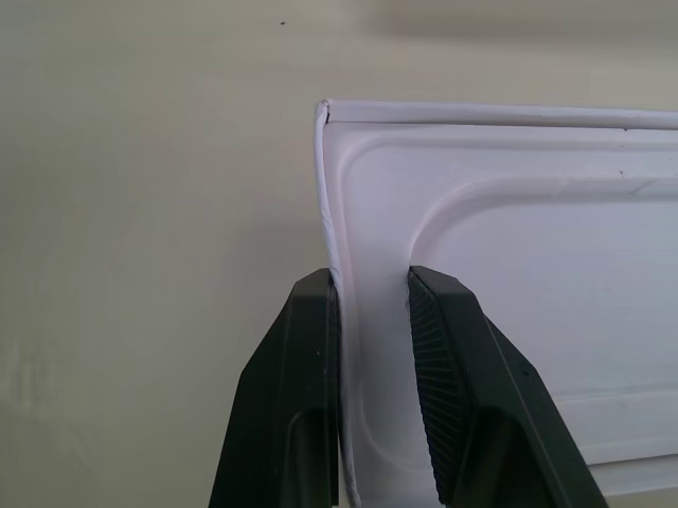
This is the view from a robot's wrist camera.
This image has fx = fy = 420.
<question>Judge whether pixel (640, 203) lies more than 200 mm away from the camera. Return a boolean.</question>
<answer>false</answer>
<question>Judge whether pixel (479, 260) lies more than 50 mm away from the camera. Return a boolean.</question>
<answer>true</answer>
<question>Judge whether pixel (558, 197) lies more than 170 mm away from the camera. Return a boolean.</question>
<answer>false</answer>
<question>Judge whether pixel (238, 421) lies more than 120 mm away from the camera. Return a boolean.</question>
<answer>false</answer>
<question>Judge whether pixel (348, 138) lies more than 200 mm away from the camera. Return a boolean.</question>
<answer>false</answer>
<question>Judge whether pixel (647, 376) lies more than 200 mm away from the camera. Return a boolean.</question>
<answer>false</answer>
